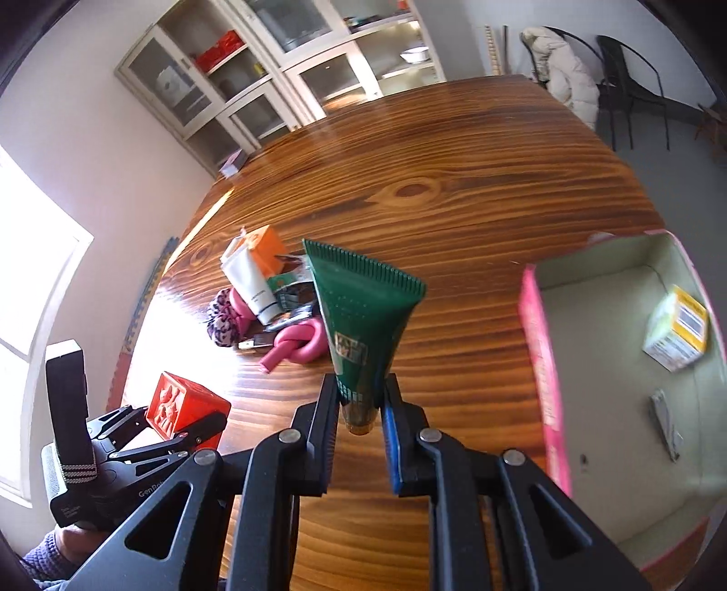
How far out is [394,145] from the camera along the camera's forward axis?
0.415 metres

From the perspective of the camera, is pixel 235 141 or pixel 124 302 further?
pixel 235 141

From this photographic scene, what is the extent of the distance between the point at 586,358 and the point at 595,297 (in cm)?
6.0

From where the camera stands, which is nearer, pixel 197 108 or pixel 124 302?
pixel 124 302

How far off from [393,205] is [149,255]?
152.8 centimetres

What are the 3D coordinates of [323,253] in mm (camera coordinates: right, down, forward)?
(-8, -14, 66)

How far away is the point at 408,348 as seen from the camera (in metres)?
0.245

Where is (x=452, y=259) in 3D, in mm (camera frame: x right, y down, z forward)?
(96, -52, 269)

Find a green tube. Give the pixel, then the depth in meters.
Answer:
[364,309], 0.064 meters

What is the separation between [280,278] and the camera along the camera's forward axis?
1.115 feet

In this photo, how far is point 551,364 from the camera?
136mm

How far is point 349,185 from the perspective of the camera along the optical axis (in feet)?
1.323

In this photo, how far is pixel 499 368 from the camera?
0.666ft

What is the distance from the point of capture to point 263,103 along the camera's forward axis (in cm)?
130.6

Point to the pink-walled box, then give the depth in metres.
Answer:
(541, 364), 0.163 metres

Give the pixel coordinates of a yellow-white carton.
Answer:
(677, 330)

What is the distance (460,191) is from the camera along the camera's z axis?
12.08 inches

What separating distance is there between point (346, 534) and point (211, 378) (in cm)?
26.3

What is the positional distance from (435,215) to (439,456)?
28.9cm

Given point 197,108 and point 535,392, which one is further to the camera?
point 197,108
